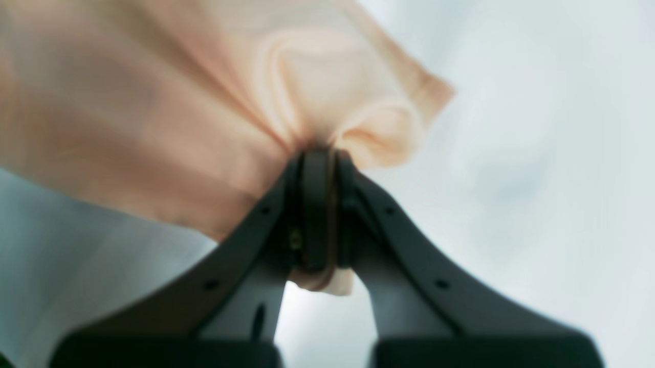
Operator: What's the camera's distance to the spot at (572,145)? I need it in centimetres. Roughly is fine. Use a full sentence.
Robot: The spot at (572,145) appears at a camera distance of 22 centimetres.
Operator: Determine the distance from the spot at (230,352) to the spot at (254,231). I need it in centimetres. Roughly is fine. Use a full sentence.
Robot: The direct distance between the spot at (230,352) and the spot at (254,231) works out to 4 centimetres.
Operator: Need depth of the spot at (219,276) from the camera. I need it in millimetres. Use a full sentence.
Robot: In this image, the depth of the spot at (219,276) is roughly 60 millimetres.
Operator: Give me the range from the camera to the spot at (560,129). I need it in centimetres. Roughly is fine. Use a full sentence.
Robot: The spot at (560,129) sits 22 centimetres from the camera.
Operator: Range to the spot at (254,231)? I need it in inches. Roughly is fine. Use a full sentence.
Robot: In this image, the depth of the spot at (254,231) is roughly 3 inches.
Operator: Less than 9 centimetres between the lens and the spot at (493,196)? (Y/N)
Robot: N.
